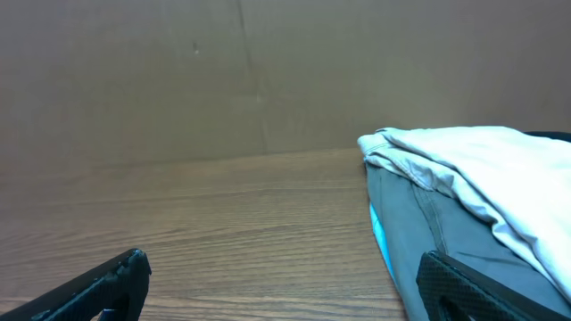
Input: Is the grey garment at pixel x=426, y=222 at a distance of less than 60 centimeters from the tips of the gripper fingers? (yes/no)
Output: yes
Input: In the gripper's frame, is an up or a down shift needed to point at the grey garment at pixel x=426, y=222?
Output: down
